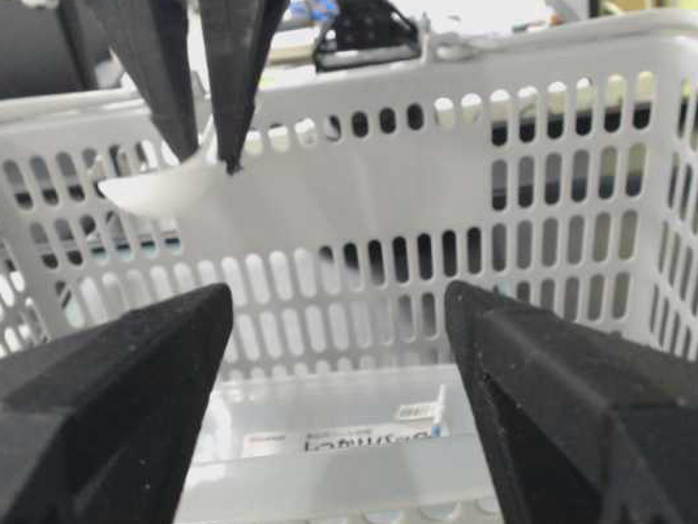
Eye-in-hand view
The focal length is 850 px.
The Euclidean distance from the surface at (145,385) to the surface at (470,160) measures 32.5 centimetres.
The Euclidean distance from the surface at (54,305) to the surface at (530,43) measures 27.7 centimetres.
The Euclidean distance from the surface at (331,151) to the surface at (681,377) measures 32.2 centimetres.
